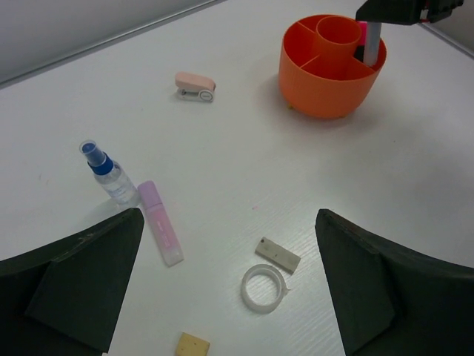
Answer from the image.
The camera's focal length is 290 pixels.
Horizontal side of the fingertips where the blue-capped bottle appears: left
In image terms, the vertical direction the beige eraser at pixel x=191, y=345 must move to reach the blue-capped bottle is up.
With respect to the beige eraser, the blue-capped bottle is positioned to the left in the frame.
